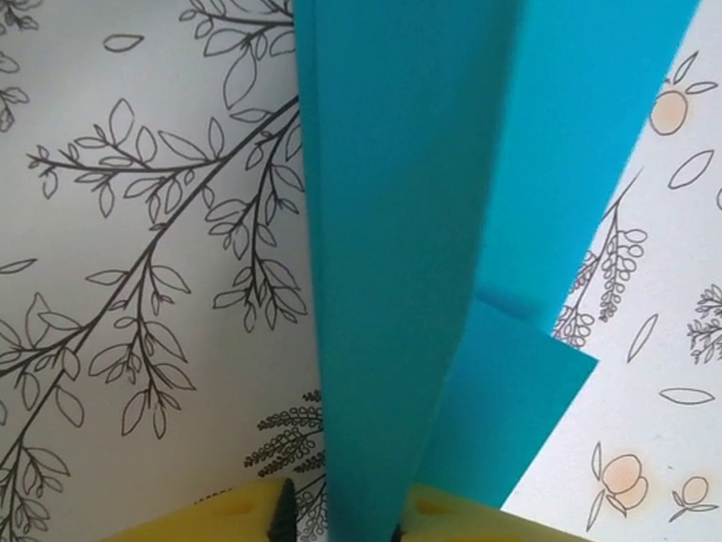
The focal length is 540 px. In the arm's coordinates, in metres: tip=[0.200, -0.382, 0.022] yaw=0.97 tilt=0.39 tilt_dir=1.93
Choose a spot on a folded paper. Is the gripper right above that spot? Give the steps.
Folded paper: pixel (418, 250)
Going straight down, the gripper lands at: (336, 503)
Gap right in the picture ≈ 0.009 m
Gap up in the picture ≈ 0.044 m
Picture right, in the arm's axes = (cos(yaw), sin(yaw)) = (cos(0.97), sin(0.97)) = (0.565, 0.825)
Picture up, in the arm's axes = (-sin(yaw), cos(yaw)) = (-0.825, 0.565)
Move = gap right × picture right + gap up × picture up = 0.009 × (0.565, 0.825) + 0.044 × (-0.825, 0.565) = (-0.031, 0.032) m
Goal = tip + move = (0.200, -0.382) + (-0.031, 0.032) = (0.169, -0.350) m
Distance to move = √((-0.031)² + 0.032²) = 0.045 m
Lined up (within 0.02 m)? 0.045 ≥ 0.02, so no
